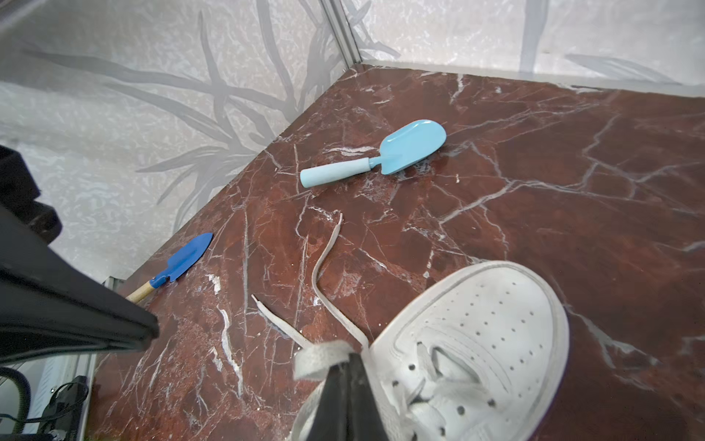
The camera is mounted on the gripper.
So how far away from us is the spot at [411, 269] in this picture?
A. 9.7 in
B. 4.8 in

A.

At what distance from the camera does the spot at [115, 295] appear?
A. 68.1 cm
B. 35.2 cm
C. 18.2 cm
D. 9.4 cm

D.

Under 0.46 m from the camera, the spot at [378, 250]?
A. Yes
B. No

A.

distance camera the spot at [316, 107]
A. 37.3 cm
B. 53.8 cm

B.

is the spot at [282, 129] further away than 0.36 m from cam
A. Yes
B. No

A.

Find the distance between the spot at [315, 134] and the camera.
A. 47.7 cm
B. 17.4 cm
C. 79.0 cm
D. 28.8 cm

A.

